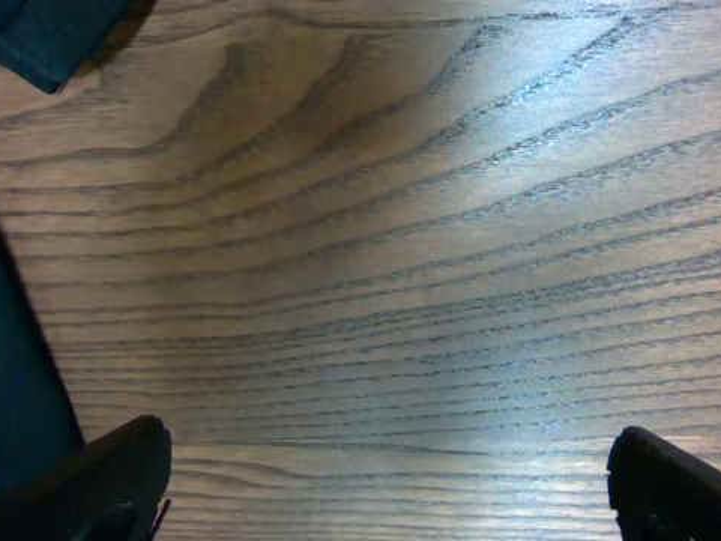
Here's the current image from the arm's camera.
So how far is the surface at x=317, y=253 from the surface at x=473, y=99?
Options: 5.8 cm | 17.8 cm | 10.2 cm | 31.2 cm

5.8 cm

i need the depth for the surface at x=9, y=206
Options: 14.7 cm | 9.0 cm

14.7 cm

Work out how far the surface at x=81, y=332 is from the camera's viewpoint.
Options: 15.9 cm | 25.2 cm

15.9 cm

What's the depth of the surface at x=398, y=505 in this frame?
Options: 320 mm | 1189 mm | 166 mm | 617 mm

166 mm

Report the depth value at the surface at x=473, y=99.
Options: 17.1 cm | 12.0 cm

12.0 cm

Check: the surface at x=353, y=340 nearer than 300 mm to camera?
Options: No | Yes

Yes

